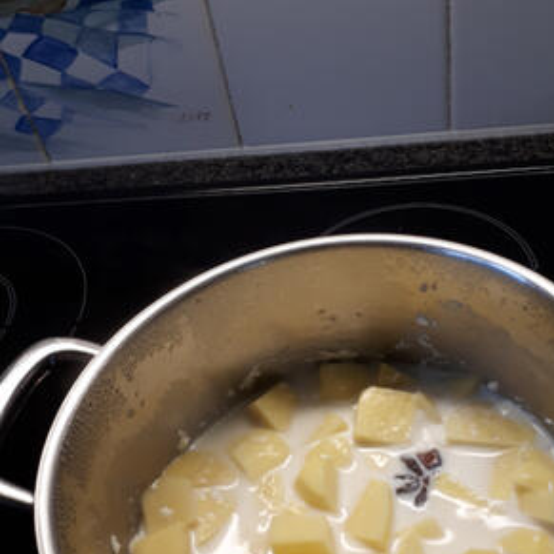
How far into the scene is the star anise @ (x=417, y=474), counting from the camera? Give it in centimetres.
59.0 cm
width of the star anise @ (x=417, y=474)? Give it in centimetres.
2.2 cm
